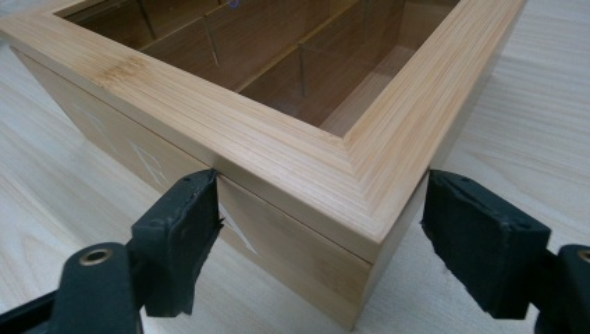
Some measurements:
Which one is deeper in the image, the tea box at [292, 160] or the spot at [493, 146]? The spot at [493, 146].
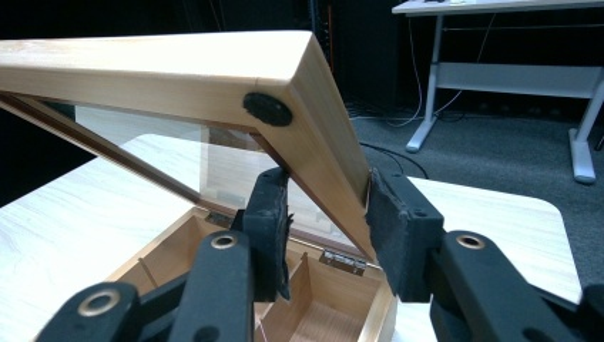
Which one is deeper in the image, the open box at [314, 305] or the spot at [16, 288]? The spot at [16, 288].
